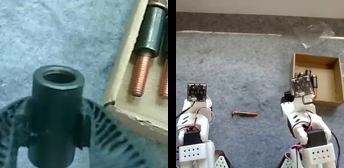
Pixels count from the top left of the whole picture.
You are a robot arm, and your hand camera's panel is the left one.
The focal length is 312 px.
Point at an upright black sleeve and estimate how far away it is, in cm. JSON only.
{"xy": [58, 96], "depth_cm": 11.3}
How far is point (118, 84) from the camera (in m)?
0.168
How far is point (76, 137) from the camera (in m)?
0.121
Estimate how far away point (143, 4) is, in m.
0.188
